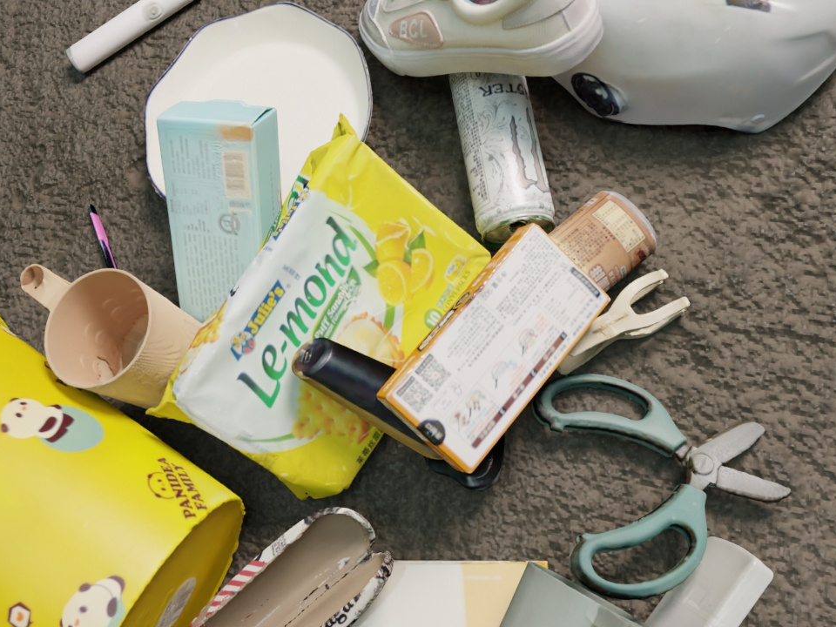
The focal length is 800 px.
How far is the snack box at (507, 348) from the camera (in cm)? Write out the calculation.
Endpoints: (573, 261), (421, 439)
True size ≈ 15.2 cm
Size in pixels = √((573 - 421)² + (439 - 261)²) = 234 px
Depth = focal length × true size / size in pixels = 800 × 15.2 / 234 = 52.0 cm
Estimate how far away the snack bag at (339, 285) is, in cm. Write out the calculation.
Endpoints: (413, 187), (247, 458)
True size ≈ 22.9 cm
Size in pixels = √((413 - 247)² + (458 - 187)²) = 318 px
Depth = focal length × true size / size in pixels = 800 × 22.9 / 318 = 57.6 cm
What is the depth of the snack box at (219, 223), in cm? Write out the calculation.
Endpoints: (189, 102), (202, 321)
True size ≈ 16.7 cm
Size in pixels = √((202 - 189)² + (321 - 102)²) = 219 px
Depth = focal length × true size / size in pixels = 800 × 16.7 / 219 = 61.0 cm
